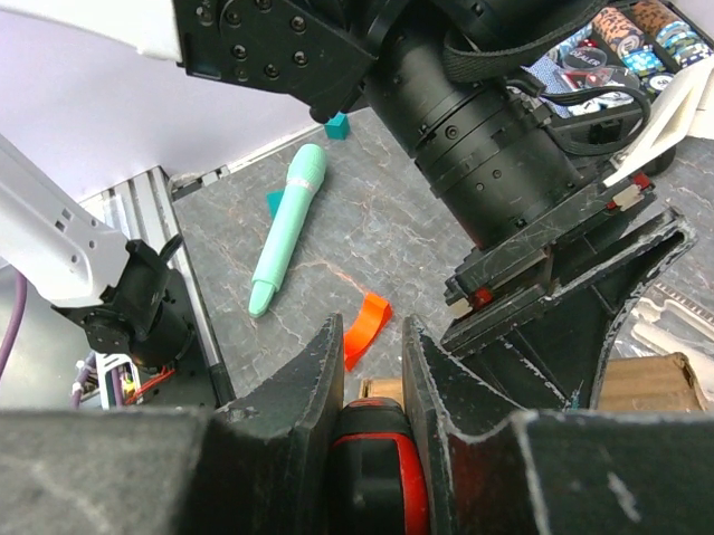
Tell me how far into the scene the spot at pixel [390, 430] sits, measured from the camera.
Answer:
4 inches.
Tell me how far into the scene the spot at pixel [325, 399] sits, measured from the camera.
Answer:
3 inches.
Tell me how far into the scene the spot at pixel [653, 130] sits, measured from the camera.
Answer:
7 inches.
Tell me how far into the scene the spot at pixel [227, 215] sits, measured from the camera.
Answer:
25 inches.
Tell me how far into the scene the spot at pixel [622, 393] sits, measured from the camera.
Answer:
9 inches.
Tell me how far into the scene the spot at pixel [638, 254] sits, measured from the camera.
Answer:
6 inches.
